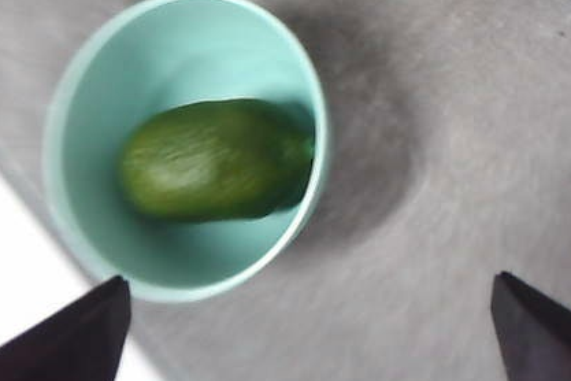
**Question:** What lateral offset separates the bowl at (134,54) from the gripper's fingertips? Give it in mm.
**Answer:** Left 77 mm

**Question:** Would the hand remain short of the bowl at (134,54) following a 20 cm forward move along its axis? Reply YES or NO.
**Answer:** NO

